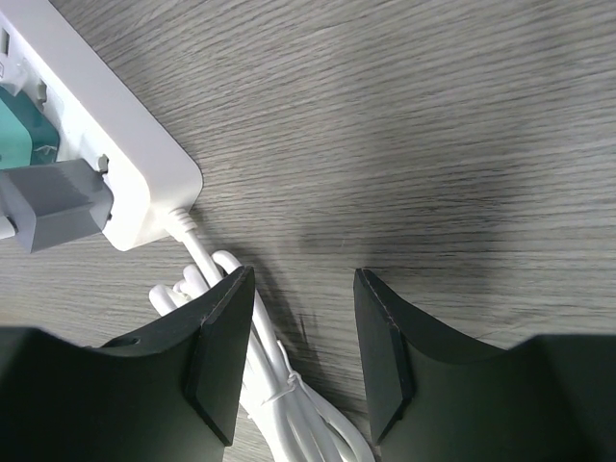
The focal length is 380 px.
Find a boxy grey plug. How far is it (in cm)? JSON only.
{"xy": [59, 202], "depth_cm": 15.3}
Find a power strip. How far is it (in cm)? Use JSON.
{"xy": [103, 124], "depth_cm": 16.3}
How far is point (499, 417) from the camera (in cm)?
4.2
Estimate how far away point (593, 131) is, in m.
0.102
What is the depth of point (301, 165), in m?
0.151
